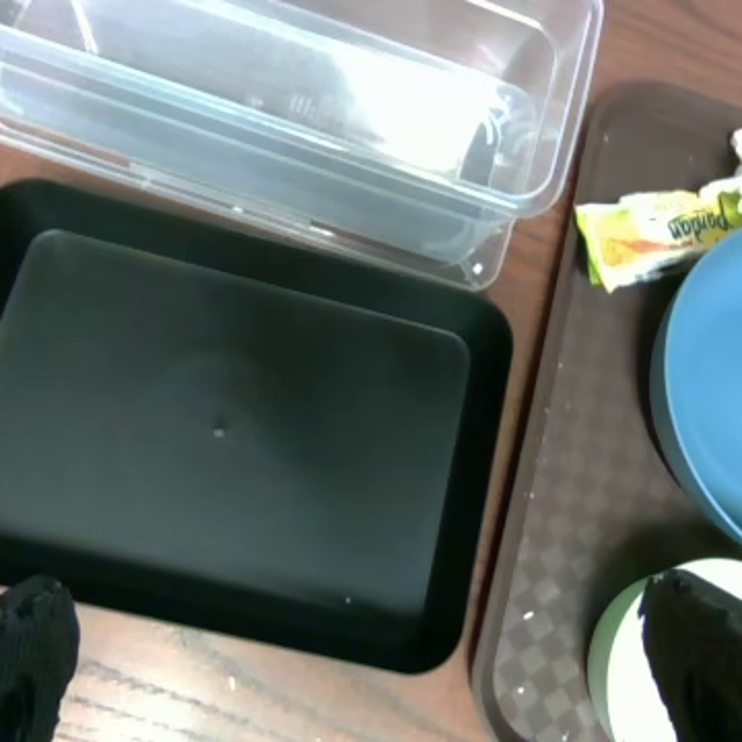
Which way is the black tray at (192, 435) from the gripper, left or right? left
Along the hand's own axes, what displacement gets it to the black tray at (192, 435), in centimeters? Move 8 cm left, 11 cm down and 22 cm forward.
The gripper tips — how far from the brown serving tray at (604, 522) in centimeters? It's 30 cm.
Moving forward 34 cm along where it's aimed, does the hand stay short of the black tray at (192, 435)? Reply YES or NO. NO
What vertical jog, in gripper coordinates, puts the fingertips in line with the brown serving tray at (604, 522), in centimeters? Go 16 cm down.
